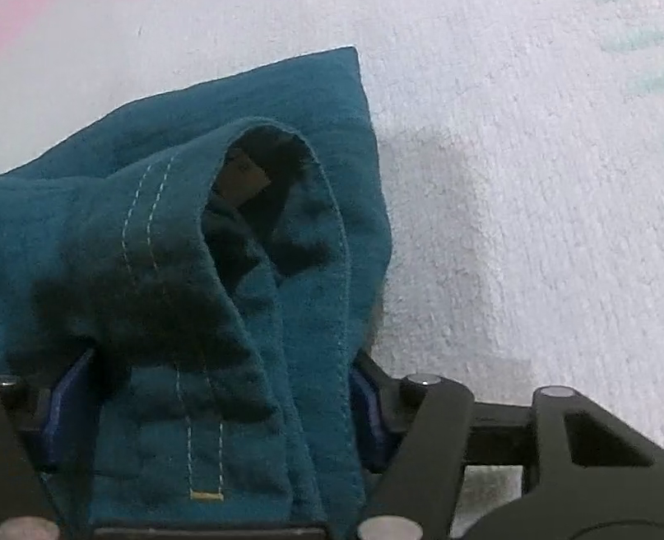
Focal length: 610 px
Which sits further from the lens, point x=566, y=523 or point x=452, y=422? Point x=452, y=422
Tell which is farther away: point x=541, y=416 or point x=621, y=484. Point x=541, y=416
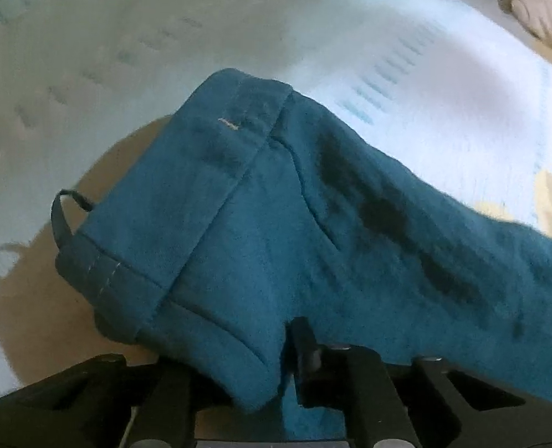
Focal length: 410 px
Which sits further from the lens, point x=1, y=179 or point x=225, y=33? Point x=225, y=33
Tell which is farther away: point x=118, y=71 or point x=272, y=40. Point x=272, y=40
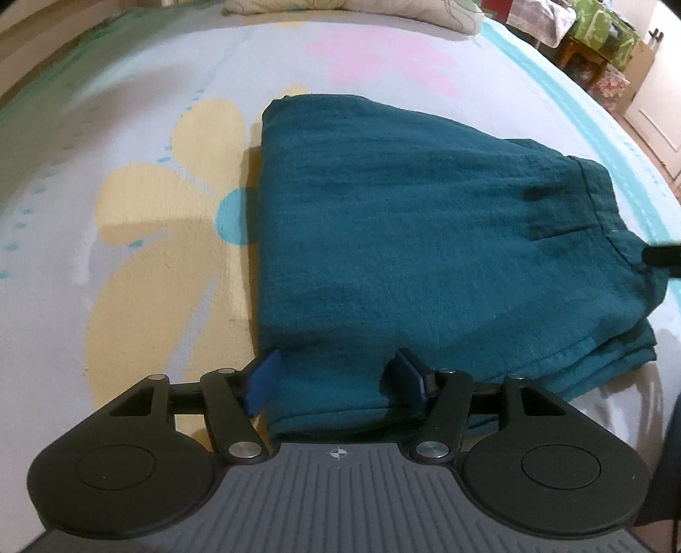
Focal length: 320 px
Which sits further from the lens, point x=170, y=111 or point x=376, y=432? Point x=170, y=111
